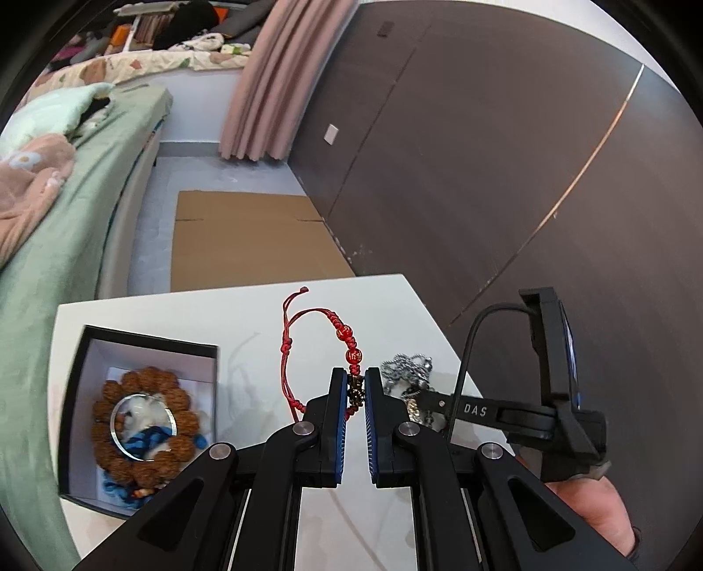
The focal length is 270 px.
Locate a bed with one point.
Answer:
[66,229]

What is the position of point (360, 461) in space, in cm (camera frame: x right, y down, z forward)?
(0.6, 12.9, 19.9)

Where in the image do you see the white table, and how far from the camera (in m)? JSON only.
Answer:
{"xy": [395, 303], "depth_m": 0.342}

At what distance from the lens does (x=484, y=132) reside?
21.42 inches

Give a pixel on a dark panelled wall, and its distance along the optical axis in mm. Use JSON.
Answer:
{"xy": [483, 153], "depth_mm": 565}

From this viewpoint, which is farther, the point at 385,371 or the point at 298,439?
the point at 385,371

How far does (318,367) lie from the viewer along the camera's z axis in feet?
0.796

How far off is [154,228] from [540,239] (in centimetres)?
121.4

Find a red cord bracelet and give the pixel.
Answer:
(307,347)

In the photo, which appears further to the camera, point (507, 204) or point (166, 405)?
point (507, 204)

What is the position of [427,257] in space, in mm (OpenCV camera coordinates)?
(217, -143, 770)

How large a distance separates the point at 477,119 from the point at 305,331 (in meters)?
0.713

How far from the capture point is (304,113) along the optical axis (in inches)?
50.54

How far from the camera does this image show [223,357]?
20.8cm

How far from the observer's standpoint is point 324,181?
1187mm

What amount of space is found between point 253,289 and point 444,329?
61.0cm

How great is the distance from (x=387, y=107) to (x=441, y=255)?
0.610 m

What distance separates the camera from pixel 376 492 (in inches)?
7.24

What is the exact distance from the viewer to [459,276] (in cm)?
68.7

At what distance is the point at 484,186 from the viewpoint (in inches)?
23.03

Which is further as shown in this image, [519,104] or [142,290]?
[142,290]
